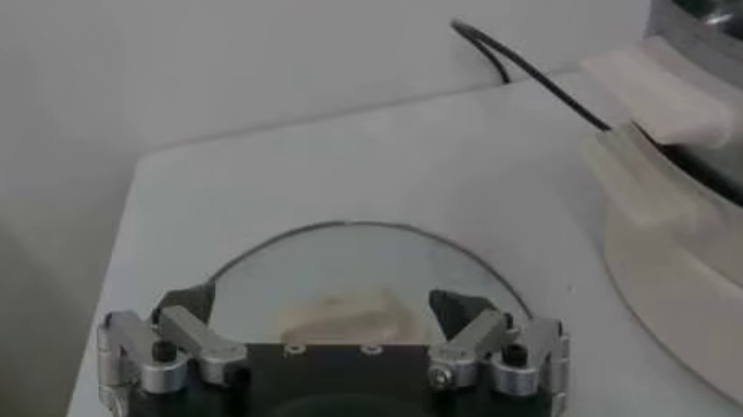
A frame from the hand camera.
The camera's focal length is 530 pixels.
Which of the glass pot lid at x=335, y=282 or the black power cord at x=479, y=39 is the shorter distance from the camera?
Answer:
the glass pot lid
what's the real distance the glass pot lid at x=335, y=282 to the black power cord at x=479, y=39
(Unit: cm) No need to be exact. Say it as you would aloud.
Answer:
thirty centimetres
